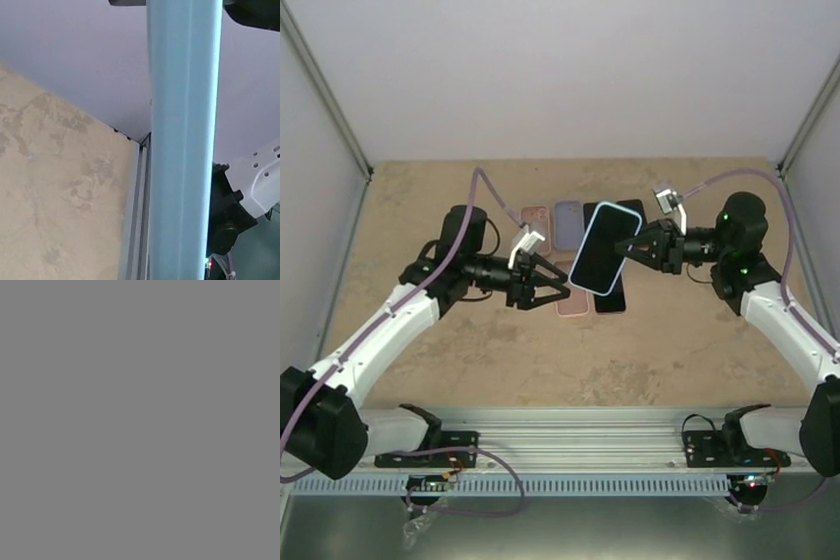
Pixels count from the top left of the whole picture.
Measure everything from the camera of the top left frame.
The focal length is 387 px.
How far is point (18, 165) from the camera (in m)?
0.507
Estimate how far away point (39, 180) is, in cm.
51.2
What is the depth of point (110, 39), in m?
0.678
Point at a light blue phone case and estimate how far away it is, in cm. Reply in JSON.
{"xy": [186, 128], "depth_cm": 7.3}
